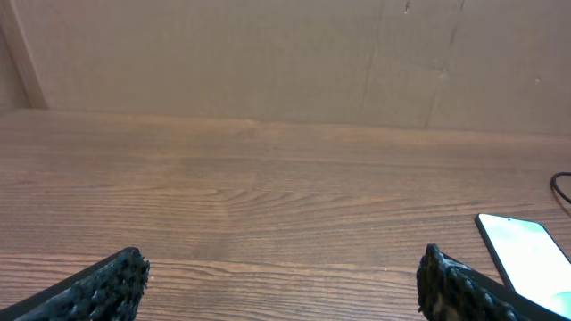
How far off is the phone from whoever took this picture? roughly 31 cm
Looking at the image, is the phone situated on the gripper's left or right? right
